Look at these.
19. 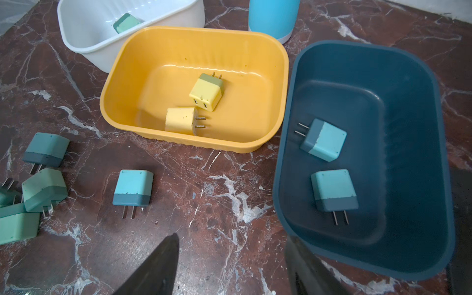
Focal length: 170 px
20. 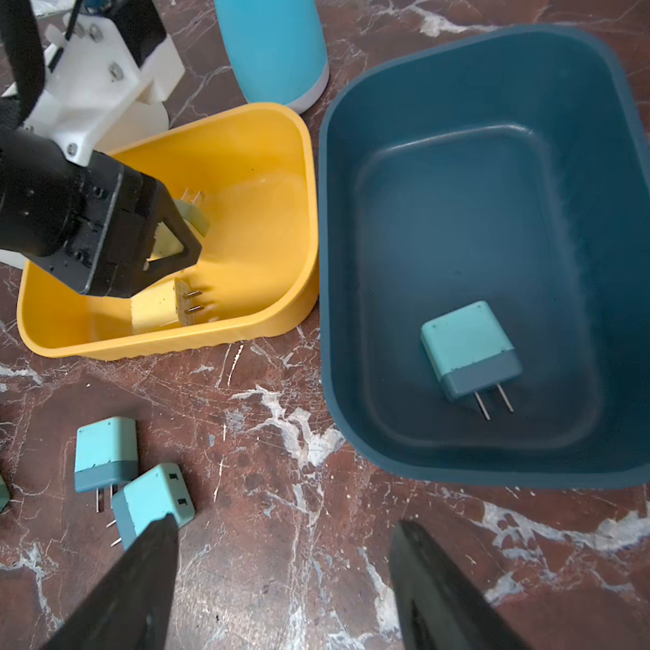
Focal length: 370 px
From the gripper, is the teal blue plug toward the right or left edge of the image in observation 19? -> left
